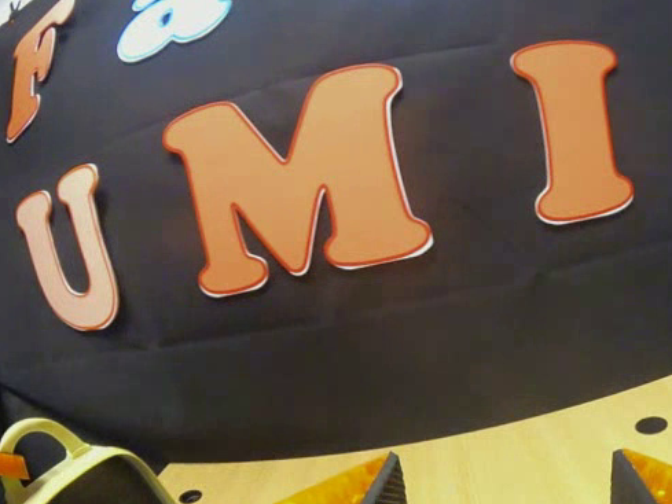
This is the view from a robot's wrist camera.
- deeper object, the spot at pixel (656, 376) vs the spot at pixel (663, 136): the spot at pixel (656, 376)
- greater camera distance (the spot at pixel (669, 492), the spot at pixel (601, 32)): the spot at pixel (601, 32)
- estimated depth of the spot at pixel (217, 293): 65.7 cm
